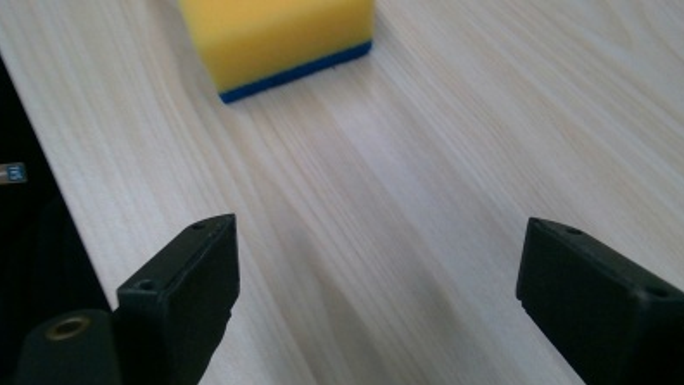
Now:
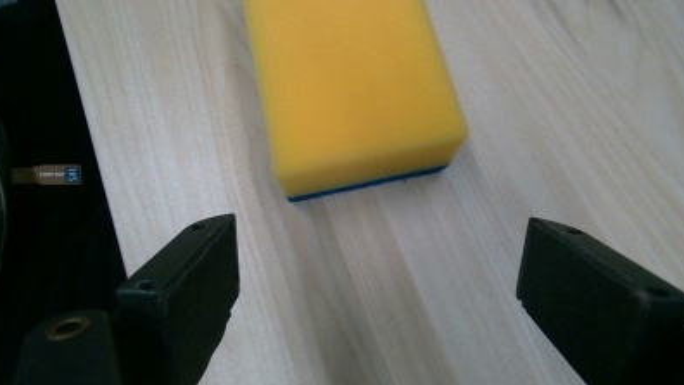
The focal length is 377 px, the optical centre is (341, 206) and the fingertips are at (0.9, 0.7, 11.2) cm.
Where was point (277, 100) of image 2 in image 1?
out of view
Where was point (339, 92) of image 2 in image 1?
out of view
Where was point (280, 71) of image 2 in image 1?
out of view
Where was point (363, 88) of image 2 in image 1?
out of view
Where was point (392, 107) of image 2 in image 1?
out of view
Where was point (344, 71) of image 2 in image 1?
out of view
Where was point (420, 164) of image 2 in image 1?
[342, 40]
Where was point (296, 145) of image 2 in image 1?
[210, 14]
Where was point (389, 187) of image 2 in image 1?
[322, 78]
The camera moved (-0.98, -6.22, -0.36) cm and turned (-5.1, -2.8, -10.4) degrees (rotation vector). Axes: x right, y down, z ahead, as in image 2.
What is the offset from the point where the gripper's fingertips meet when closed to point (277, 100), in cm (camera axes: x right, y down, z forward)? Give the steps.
Match in image 1: out of view, so can't triangulate
Depth by eye ≈ 13.4 cm
Right of the camera = (x - centre x) × depth / focal length = (277 - 341) × 13.4 / 377 = -2.3 cm
Down from the camera = (y - centre y) × depth / focal length = (100 - 206) × 13.4 / 377 = -3.8 cm
Offset = (right, down, depth) - fingertips = (-2.3, -3.8, 13.4) - (0.9, 0.7, 11.2) = (-3.2, -4.5, 2.2) cm
Between the fingers? no
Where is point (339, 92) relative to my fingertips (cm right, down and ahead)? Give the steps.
Match in image 1: out of view, so can't triangulate
Depth by eye ≈ 13.4 cm
Right of the camera = (x - centre x) × depth / focal length = (339 - 341) × 13.4 / 377 = -0.1 cm
Down from the camera = (y - centre y) × depth / focal length = (92 - 206) × 13.4 / 377 = -4.1 cm
Offset = (right, down, depth) - fingertips = (-0.1, -4.1, 13.4) - (0.9, 0.7, 11.2) = (-1.0, -4.8, 2.2) cm
Between the fingers? no
